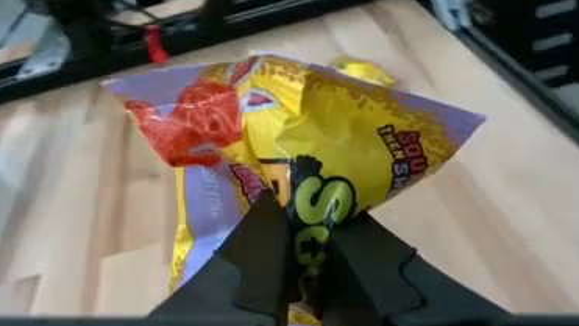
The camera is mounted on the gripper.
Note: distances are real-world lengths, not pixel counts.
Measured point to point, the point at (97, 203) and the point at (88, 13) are 253 millimeters apart.
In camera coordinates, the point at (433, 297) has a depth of 65 millimeters.
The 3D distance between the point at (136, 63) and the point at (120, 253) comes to 282 millimeters.
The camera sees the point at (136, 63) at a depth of 551 millimeters.
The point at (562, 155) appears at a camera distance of 331 millimeters.
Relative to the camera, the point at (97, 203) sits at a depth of 381 millimeters.
